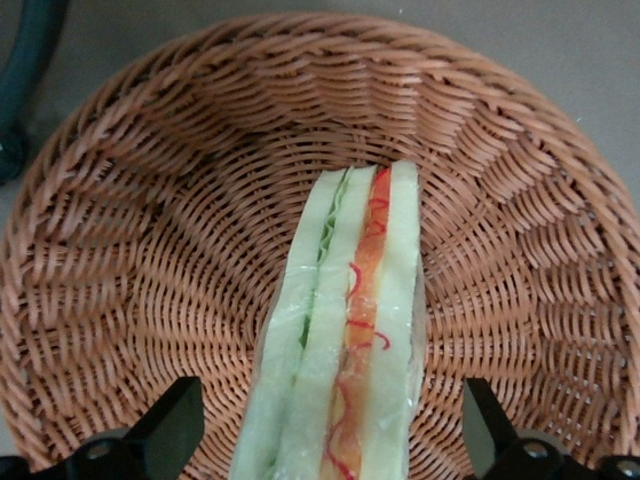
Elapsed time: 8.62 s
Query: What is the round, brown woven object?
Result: It is a wicker basket.
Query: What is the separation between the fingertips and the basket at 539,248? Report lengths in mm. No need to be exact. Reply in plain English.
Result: I estimate 112 mm.
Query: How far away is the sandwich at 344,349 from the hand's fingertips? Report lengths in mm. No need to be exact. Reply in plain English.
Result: Looks like 26 mm.
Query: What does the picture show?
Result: A plastic-wrapped sandwich lies in a round woven basket, with dark gripper fingers at the bottom edge.
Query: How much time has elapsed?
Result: 8.62 seconds
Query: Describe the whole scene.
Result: A round brown wicker basket sits on a grey surface and holds a wrapped sandwich with pale bread and green and orange-red layers. Two dark gripper fingers reach in from the bottom corners. Part of a dark bluish curved object is visible at the upper left.
